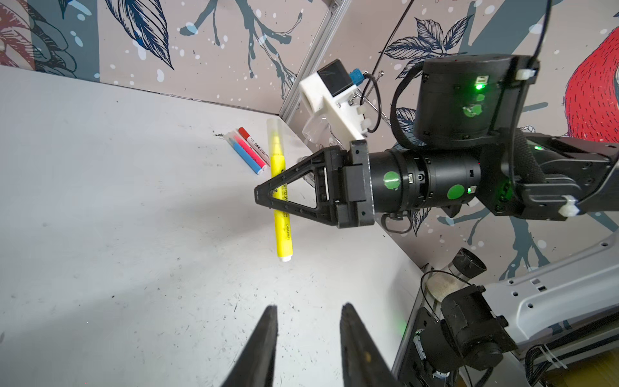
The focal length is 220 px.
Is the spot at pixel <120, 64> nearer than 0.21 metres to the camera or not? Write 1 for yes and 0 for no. 0
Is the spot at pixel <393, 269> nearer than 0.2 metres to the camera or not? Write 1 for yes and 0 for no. 0
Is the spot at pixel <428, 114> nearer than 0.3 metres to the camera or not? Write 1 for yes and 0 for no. 1
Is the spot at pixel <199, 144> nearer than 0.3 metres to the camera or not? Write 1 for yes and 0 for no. 0
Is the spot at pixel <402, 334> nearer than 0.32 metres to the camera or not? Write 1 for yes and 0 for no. 0
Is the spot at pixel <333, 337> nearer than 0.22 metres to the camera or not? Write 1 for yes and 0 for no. 0
